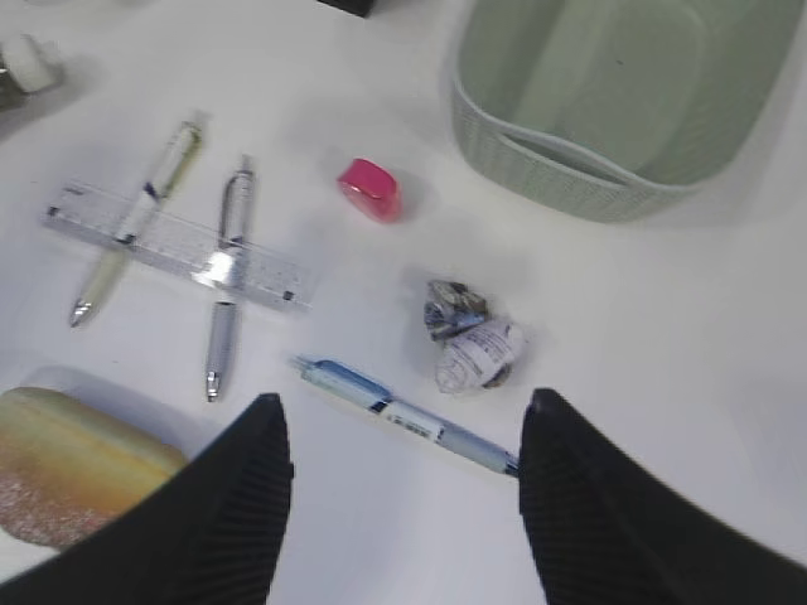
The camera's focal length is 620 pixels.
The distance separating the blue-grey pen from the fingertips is 223 mm.
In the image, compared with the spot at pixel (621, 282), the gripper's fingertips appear lower.
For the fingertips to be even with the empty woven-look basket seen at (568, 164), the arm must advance 200 mm.
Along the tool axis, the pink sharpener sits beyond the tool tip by 238 mm.
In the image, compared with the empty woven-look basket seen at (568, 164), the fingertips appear lower.
